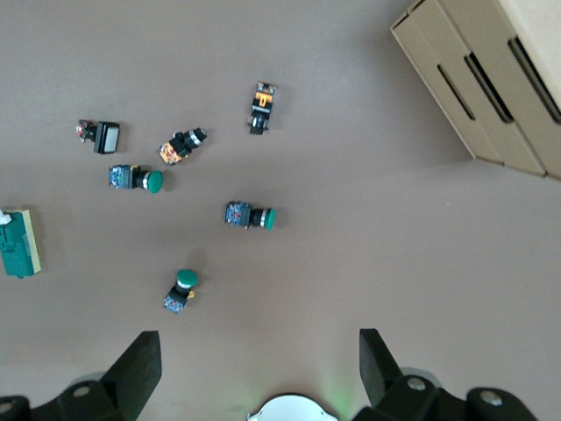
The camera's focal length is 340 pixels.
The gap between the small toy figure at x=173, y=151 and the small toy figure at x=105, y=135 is 7.3 centimetres.
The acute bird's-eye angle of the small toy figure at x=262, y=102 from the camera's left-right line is 73 deg.
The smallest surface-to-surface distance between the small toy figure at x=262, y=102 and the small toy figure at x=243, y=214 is 11.2 centimetres.
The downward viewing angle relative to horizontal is 73 deg.
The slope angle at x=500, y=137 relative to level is 89 deg.
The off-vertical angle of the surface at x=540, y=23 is 89 deg.
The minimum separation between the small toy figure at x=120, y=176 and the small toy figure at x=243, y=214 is 11.4 centimetres.
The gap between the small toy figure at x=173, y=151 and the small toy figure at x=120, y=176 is 2.4 centimetres.
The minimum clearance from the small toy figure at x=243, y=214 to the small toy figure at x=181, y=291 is 12.0 centimetres.
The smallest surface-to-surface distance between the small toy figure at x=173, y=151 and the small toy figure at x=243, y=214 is 10.0 centimetres.
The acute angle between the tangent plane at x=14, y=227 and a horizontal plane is 73 deg.
